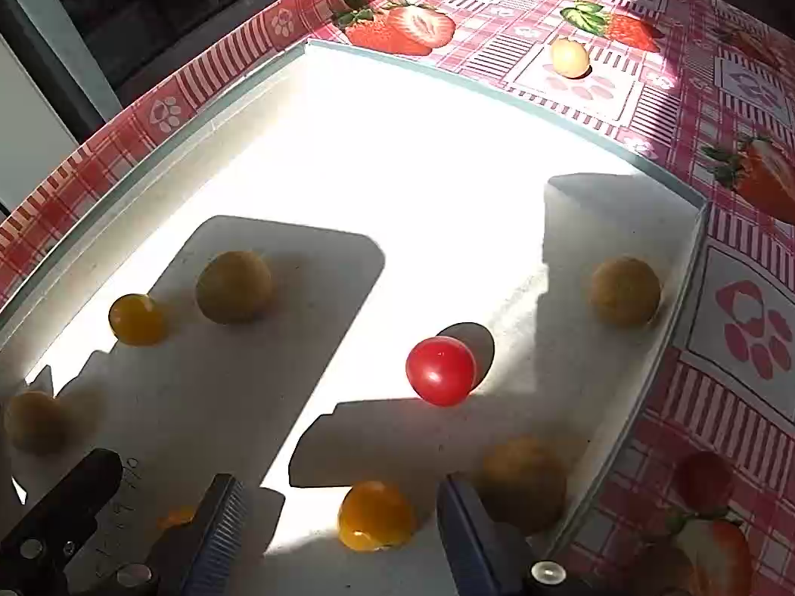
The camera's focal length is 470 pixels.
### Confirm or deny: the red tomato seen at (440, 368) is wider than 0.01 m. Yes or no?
yes

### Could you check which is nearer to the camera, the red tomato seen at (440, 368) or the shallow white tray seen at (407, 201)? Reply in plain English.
Looking at the red tomato seen at (440, 368) and the shallow white tray seen at (407, 201), what sits nearer the lens is the red tomato.

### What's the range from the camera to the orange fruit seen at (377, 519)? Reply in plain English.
The distance between the lens and the orange fruit seen at (377, 519) is 0.118 m.

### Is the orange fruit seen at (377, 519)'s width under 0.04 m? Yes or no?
yes

